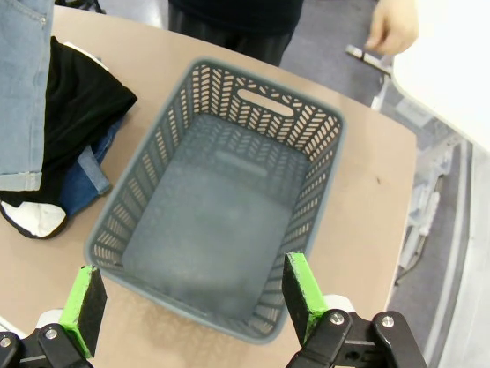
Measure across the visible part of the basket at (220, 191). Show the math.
Physical size: about 21.8 cm
Edges: (132, 159), (314, 234)
Size in pixels = sqrt((314 - 132)^2 + (234 - 159)^2) = 197 px
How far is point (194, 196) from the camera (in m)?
0.468
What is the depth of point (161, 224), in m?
0.452
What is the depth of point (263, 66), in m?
0.560
